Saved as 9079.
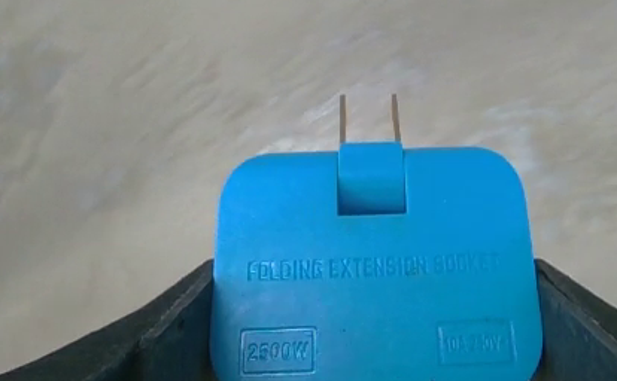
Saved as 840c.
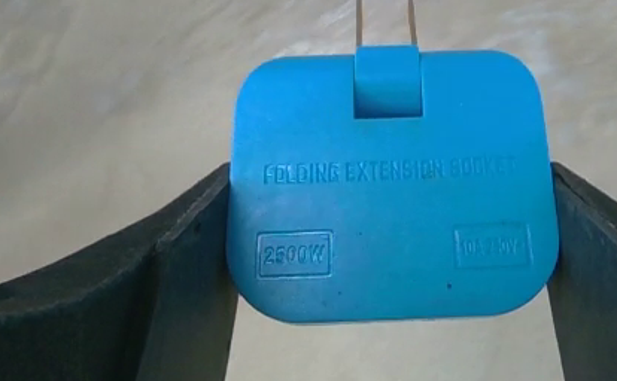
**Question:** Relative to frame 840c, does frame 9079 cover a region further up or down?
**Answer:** up

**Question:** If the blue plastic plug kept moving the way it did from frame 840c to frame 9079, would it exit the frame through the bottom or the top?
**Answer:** the bottom

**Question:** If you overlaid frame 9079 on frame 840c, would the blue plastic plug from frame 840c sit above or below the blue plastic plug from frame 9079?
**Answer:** above

